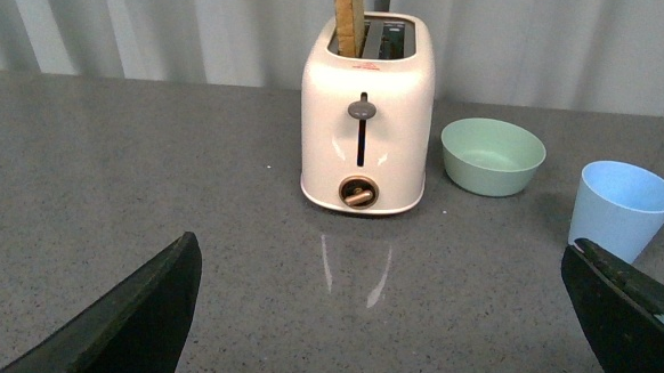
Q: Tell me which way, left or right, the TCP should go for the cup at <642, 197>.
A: Right.
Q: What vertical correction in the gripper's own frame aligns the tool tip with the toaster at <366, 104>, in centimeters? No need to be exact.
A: Down: 9 cm.
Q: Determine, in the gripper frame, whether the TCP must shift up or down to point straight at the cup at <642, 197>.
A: Down.
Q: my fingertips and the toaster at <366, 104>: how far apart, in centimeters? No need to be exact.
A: 30 cm.
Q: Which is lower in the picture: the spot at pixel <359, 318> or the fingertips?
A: The spot at pixel <359, 318>.
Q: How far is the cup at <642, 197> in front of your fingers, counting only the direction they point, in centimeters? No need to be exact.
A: 27 cm.
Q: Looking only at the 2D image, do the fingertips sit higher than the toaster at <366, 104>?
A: No.
